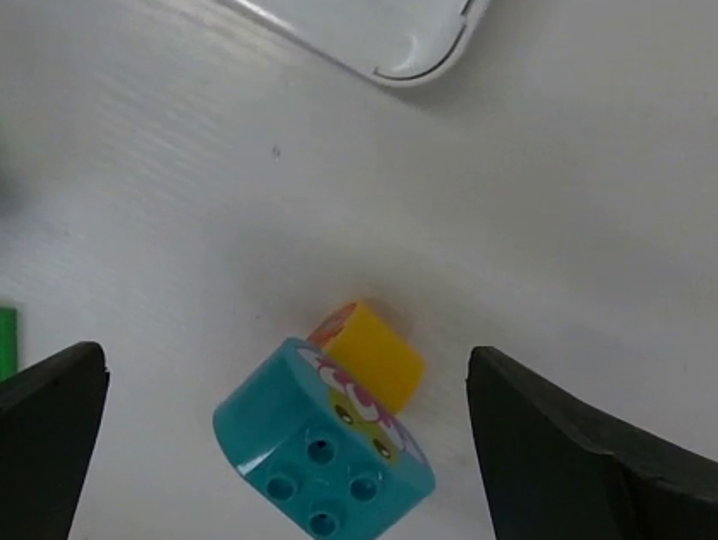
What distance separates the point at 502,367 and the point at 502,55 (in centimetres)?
13.5

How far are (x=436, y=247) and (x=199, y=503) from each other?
0.143 m

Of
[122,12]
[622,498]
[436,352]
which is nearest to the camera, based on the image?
[622,498]

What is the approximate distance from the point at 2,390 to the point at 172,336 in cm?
14.7

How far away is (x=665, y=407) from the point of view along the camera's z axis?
0.261 m

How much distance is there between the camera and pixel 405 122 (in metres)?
0.233

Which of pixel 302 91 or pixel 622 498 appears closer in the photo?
pixel 622 498

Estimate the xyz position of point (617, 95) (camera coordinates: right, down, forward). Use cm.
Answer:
(8.6, -5.9, 23.1)

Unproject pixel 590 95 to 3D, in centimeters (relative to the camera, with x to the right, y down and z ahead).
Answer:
(7.7, -5.9, 23.1)

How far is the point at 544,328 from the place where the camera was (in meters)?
0.253

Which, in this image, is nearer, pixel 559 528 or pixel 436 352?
pixel 559 528

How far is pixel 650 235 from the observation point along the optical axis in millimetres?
244

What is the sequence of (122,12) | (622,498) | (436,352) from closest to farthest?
(622,498) → (122,12) → (436,352)

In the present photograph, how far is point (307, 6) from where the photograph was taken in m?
0.219

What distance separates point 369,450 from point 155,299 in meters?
0.111

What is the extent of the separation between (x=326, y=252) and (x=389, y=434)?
7.3cm

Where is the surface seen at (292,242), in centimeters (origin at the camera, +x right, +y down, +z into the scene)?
(-2.5, -1.0, 24.4)

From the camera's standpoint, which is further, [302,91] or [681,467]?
[302,91]

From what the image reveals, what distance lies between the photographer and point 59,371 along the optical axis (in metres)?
0.120

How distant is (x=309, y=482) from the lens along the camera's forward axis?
18.2 cm

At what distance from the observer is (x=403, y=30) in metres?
0.222

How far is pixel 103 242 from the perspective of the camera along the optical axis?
0.244m

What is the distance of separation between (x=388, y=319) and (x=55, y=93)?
14.4 cm
